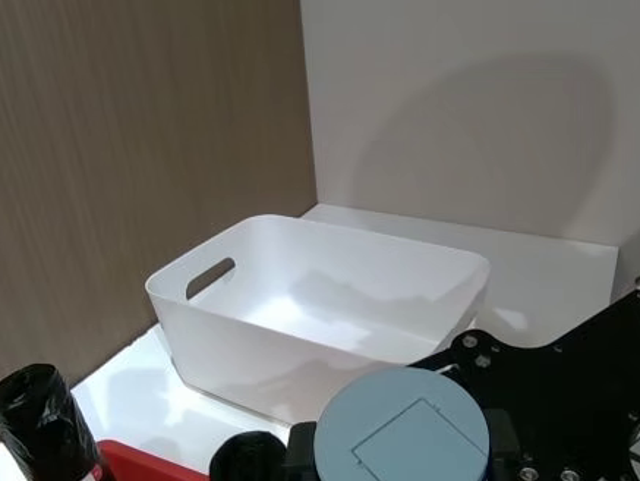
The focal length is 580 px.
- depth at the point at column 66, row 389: 0.378 meters
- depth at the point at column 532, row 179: 0.762 meters
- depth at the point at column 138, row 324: 0.688 meters
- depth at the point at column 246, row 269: 0.690 meters
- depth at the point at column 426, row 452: 0.155 meters
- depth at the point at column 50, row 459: 0.363 meters
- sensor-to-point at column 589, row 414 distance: 0.196 meters
